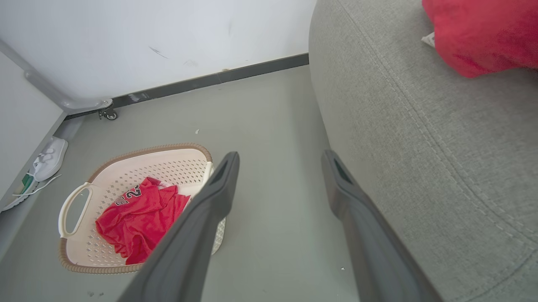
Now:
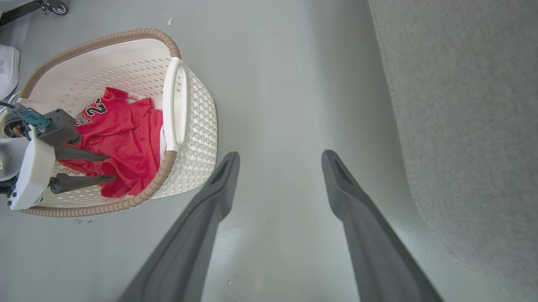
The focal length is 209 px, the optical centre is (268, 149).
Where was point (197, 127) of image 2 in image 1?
hidden
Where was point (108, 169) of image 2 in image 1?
[136, 241]
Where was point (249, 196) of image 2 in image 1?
[248, 268]
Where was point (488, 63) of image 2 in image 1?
[365, 175]
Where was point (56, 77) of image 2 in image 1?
[114, 168]
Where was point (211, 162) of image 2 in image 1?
[220, 237]
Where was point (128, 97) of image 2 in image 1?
[159, 184]
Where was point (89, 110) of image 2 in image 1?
[128, 194]
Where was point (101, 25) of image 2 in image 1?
[144, 130]
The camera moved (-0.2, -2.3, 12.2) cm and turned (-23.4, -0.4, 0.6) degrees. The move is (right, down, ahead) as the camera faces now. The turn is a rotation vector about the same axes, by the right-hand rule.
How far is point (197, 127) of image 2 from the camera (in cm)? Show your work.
Same point in image 1: hidden, so can't triangulate
Estimated depth ≈ 27.1 cm
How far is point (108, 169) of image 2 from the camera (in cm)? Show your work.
Same point in image 1: (136, 241)
Lens distortion: small
With the camera's turn undone = (136, 241) rotated by (23.4, 0.4, -0.6) degrees = (150, 151)
Parallax in x = 150 − 108 = 42 px
Pixels from centre = 150 − 268 = -118 px
Depth = (focal length × move right − pixels from centre × move ahead) ÷ parallax = (209 × (-0.2) − (-118) × 12.2) ÷ 42 = (-41.8 − (-1439.6)) ÷ 42 = 1397.8 ÷ 42 = 33.3 cm
